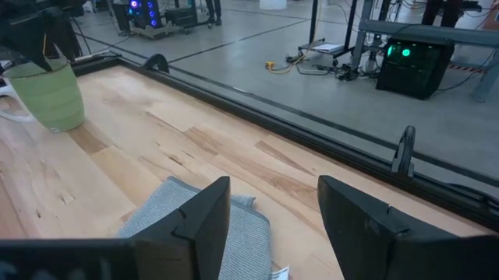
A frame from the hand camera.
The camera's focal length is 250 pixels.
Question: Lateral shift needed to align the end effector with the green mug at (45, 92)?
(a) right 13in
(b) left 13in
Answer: b

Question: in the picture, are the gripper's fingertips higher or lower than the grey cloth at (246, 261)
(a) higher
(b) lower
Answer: a

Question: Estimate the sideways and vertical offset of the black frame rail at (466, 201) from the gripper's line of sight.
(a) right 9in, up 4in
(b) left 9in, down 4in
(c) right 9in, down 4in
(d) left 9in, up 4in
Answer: c

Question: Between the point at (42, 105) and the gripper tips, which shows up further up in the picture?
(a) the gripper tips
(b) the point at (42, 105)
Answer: b

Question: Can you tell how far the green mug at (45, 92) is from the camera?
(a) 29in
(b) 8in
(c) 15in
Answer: c

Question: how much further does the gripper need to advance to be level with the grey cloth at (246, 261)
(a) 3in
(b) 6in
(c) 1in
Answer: a

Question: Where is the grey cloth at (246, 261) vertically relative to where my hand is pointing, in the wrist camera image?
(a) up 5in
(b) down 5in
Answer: b

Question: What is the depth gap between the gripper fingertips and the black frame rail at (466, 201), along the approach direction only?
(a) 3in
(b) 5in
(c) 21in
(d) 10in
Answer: b

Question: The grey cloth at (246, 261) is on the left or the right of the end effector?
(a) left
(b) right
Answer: a

